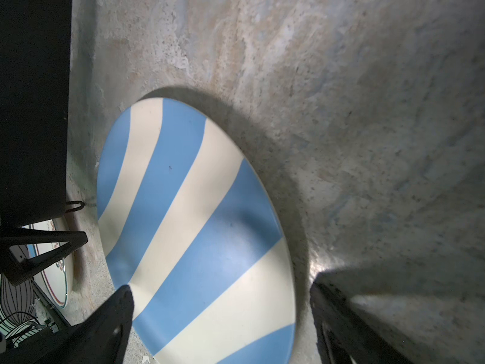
required lateral move for the blue-and-cream striped plate @ <198, 220>	left
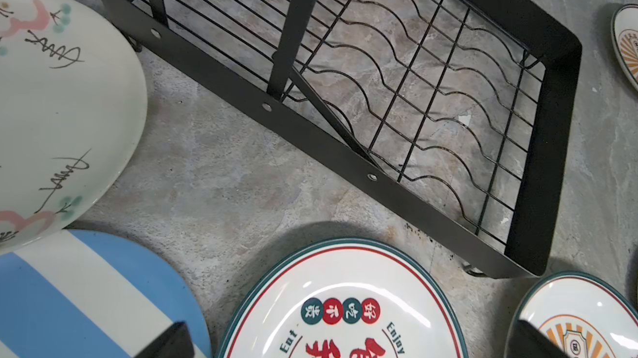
required lateral move for the blue-striped plate @ <16, 327>	left
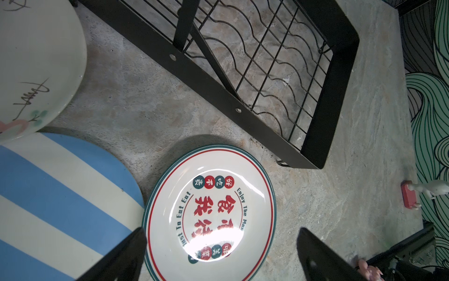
required lateral move for the striped plate @ <55, 194>	left
